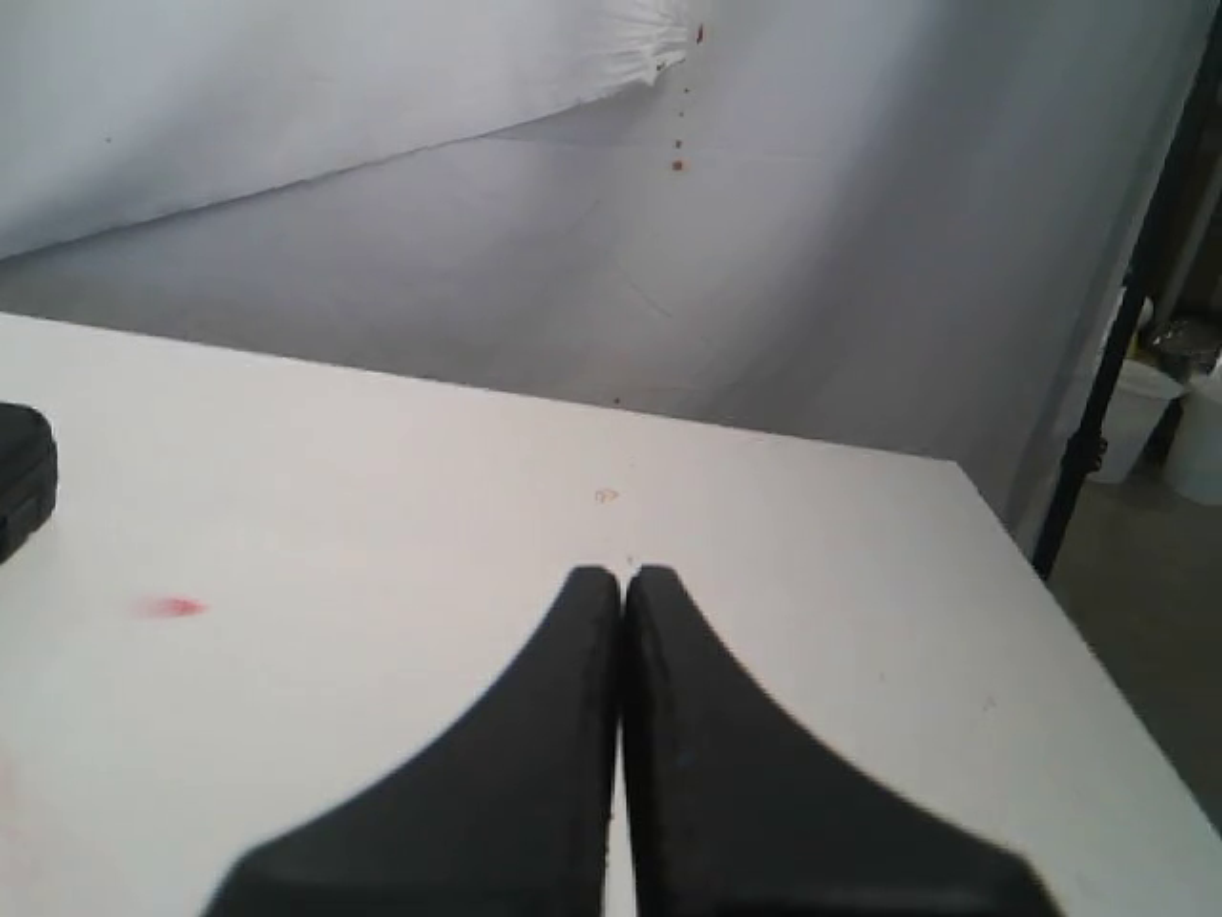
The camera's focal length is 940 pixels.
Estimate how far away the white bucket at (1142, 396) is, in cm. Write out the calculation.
Physical size ≈ 32.6 cm
Opposite edges: (1118, 482), (1155, 369)
Size in pixels = √((1155 − 1118)² + (482 − 369)²) = 119 px
Depth = focal length × physical size ÷ size in pixels = 940 × 32.6 ÷ 119 = 257.5 cm
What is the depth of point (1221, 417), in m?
2.525
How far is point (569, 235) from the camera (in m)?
0.959
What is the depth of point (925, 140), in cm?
92.3
